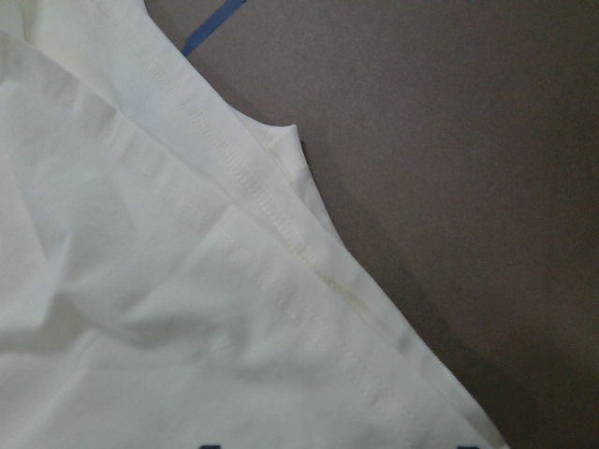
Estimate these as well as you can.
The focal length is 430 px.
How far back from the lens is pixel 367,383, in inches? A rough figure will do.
7

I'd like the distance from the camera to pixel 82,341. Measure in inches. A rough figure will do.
8

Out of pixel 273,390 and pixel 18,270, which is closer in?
pixel 273,390

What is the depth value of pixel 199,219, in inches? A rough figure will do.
8

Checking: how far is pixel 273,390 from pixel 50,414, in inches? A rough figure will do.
4

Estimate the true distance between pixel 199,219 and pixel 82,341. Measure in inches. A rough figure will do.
3

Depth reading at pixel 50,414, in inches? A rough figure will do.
8

